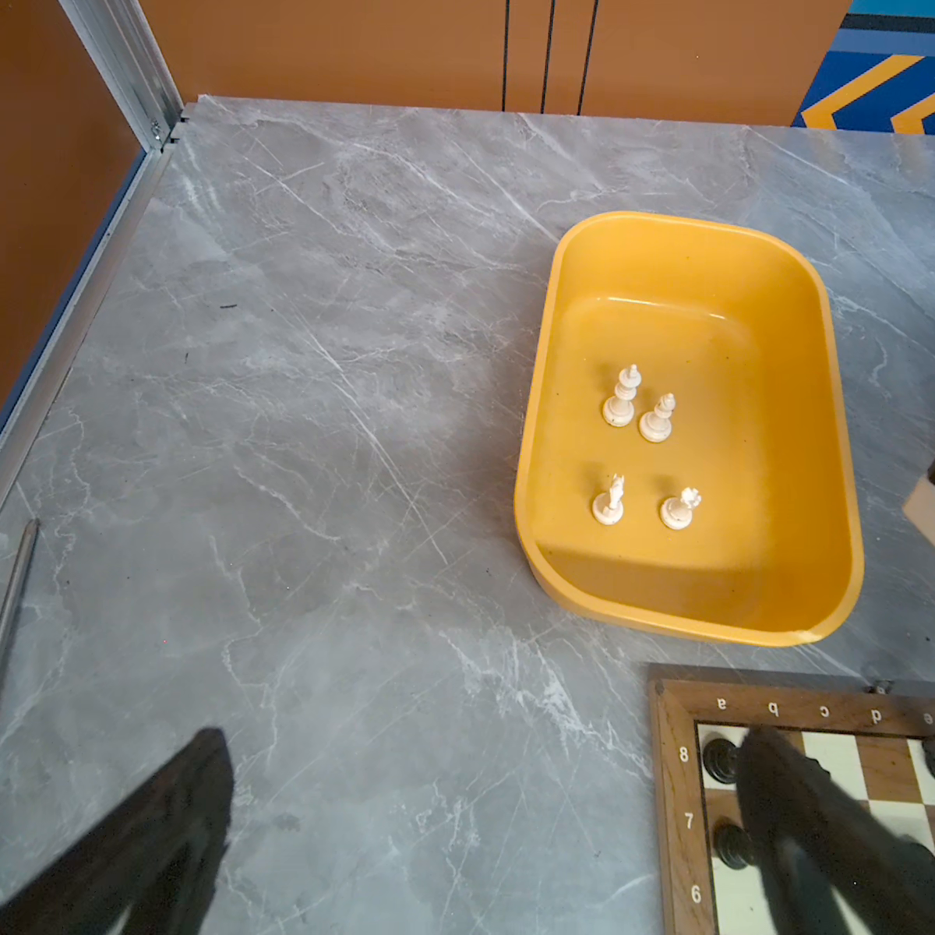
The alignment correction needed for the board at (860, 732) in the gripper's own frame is 19cm right and 14cm down.
